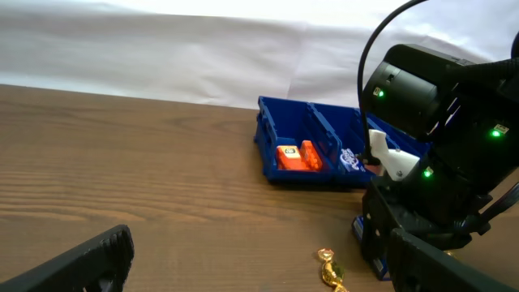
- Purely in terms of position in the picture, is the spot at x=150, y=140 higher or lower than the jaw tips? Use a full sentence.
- The spot at x=150, y=140 is higher in the picture.
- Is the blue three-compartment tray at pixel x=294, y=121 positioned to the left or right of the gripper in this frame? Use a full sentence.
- To reach the blue three-compartment tray at pixel x=294, y=121, the hand has to go right.
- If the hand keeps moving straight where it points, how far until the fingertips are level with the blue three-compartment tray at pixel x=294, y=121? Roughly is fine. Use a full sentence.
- The axial distance from the jaws to the blue three-compartment tray at pixel x=294, y=121 is 42 centimeters.
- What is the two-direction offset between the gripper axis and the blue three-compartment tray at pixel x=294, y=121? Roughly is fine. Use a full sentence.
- The in-plane displacement from the gripper axis to the blue three-compartment tray at pixel x=294, y=121 amounts to 5 centimeters to the right and 11 centimeters down.
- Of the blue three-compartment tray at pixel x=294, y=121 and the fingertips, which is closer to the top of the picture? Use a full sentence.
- The blue three-compartment tray at pixel x=294, y=121 is nearer the top of the picture than the fingertips.
